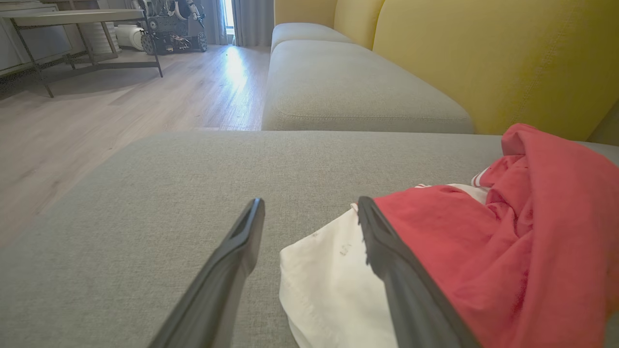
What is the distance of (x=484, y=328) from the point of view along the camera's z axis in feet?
0.443

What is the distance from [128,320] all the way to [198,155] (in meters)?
0.216

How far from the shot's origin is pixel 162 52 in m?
2.553

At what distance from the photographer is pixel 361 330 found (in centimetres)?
15.5

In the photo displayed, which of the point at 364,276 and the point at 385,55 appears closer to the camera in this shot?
the point at 364,276

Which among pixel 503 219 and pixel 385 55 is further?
pixel 385 55

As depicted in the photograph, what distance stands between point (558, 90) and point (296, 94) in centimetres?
61.8

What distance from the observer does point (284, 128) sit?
0.570m

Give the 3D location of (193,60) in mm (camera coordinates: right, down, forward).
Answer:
(-1204, -1287, 2394)

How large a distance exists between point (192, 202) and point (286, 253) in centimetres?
13.0

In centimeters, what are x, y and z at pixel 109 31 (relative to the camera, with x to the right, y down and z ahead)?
(-205.2, -156.5, 228.4)

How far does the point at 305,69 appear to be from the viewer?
30.87 inches

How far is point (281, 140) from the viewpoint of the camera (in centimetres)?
37.0

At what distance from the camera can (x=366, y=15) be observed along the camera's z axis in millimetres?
1491

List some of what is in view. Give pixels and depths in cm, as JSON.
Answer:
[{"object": "white sleeve", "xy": [328, 285], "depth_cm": 17.4}]

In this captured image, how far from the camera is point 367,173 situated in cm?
29.3

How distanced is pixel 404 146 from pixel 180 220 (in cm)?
31.8
